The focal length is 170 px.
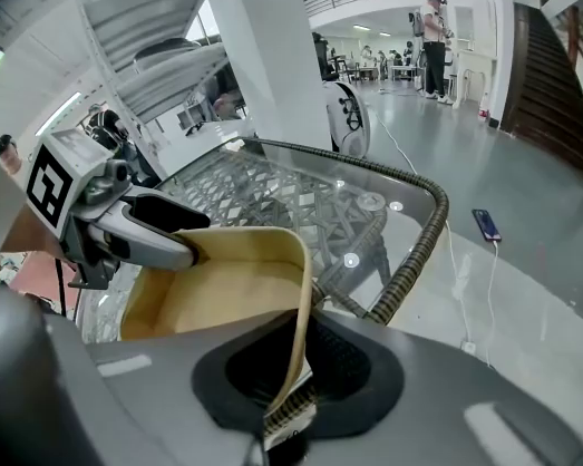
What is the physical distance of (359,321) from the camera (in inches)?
3.07

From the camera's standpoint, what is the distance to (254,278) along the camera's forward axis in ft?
0.484

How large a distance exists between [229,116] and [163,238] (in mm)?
1933

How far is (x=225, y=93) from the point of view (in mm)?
1435

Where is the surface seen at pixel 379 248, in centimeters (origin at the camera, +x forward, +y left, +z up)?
(14.4, -8.1, -1.4)

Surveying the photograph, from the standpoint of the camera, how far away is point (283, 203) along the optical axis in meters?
0.231

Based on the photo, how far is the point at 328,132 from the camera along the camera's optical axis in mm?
689

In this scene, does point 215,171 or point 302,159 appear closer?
point 302,159

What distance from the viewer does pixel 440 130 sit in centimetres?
91.6

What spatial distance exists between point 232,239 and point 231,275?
0.037 metres

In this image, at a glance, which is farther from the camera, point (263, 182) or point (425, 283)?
point (425, 283)

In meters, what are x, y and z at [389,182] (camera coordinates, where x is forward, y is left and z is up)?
(0.187, -0.122, 0.064)

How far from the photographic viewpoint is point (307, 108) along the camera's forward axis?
0.563m

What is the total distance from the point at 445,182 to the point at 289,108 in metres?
0.757

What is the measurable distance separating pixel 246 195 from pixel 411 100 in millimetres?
2750

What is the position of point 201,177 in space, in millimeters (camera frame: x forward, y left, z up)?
(403, 234, 141)

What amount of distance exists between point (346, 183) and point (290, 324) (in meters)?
0.189

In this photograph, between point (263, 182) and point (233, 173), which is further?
point (233, 173)

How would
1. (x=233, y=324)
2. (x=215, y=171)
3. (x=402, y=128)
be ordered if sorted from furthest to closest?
1. (x=402, y=128)
2. (x=215, y=171)
3. (x=233, y=324)

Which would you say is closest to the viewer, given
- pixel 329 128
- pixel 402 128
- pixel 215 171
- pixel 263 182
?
pixel 263 182

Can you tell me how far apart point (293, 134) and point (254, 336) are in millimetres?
674

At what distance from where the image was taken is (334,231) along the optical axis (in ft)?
0.570

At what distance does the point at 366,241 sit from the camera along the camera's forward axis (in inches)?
6.05
